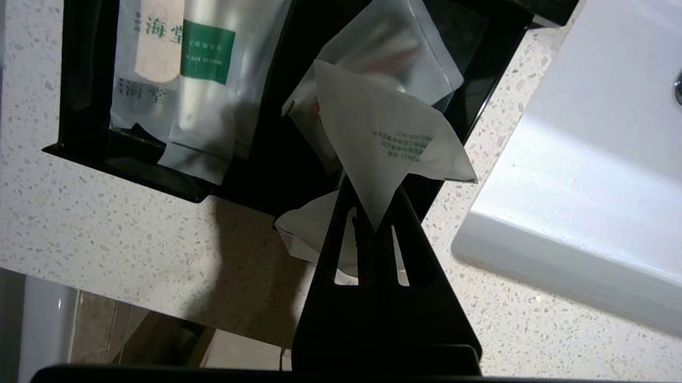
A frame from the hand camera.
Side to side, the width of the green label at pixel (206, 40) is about 2.4 cm.
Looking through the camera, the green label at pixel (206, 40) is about 17.9 cm away.
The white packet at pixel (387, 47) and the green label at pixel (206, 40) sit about 9.5 cm from each other.
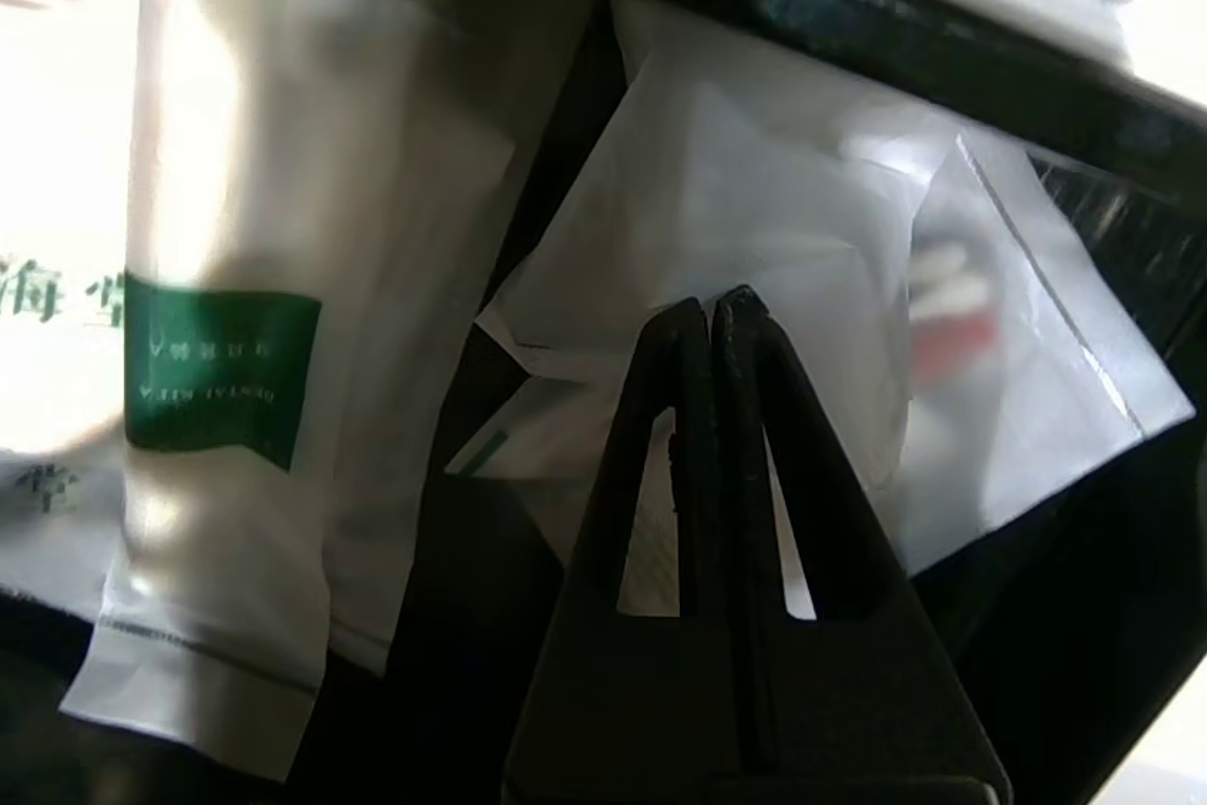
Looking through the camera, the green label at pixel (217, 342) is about 13.1 cm away.
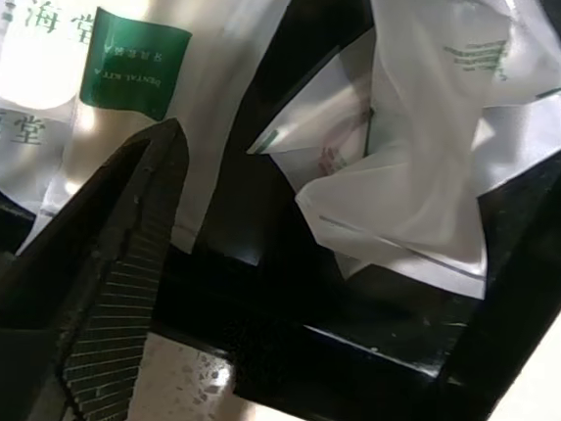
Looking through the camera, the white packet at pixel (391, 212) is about 18.3 cm away.
